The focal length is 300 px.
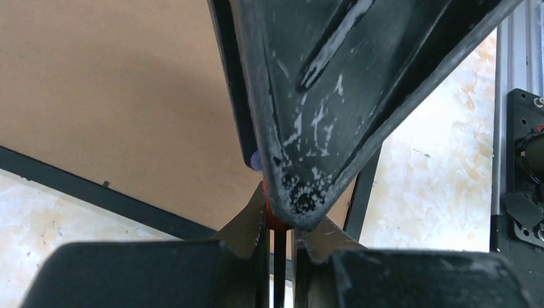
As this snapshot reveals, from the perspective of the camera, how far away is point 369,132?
0.069 meters

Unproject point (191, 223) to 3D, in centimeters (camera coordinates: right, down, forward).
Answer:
(-6.8, 5.9, 25.4)

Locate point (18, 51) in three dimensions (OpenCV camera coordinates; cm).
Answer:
(-24.0, -9.7, 28.7)

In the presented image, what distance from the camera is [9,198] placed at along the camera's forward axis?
0.249 meters

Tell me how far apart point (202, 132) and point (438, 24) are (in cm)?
24.5

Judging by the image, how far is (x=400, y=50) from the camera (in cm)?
6.4

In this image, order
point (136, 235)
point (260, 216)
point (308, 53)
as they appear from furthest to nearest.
1. point (136, 235)
2. point (260, 216)
3. point (308, 53)

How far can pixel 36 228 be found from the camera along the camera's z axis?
9.66 inches

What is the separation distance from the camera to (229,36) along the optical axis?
0.317 ft

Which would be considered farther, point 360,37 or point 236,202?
point 236,202

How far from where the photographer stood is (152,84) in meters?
0.293

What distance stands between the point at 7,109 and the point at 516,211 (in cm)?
51.3

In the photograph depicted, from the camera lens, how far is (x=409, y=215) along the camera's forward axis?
0.993 feet

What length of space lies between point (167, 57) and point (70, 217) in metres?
0.173

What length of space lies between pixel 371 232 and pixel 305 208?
0.796ft

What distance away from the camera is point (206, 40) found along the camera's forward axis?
321mm

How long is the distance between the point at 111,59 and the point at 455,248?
39.8 centimetres

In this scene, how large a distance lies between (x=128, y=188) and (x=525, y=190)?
0.416 metres

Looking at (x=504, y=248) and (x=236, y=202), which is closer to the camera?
(x=236, y=202)

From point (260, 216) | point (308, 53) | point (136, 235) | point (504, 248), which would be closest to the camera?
point (308, 53)

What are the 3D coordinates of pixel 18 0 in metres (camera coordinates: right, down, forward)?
(-0.253, -0.154, 0.303)

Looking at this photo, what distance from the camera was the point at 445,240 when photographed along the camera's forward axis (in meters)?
0.301

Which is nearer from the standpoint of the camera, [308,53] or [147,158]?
[308,53]
